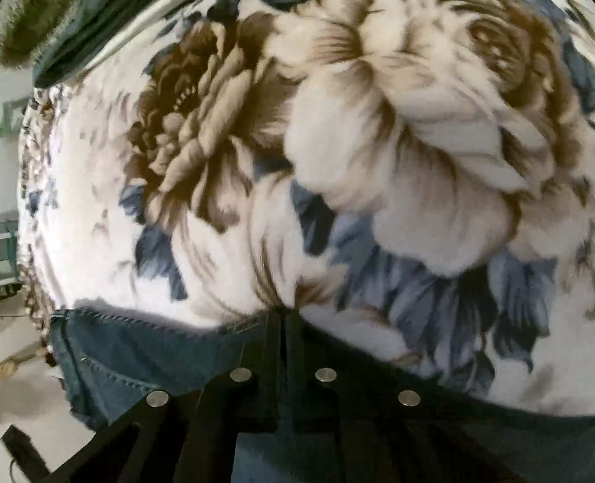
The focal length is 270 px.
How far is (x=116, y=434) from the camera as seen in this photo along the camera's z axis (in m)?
0.05

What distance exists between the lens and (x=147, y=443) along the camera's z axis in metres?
0.05

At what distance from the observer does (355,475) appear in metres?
0.04

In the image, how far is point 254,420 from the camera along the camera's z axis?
64 mm

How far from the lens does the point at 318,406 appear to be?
6.9 cm

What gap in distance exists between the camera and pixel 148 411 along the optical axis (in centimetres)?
5.9

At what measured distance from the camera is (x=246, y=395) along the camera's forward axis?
0.07 m

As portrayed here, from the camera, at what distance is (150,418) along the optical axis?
0.184ft

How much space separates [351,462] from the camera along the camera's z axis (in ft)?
0.15
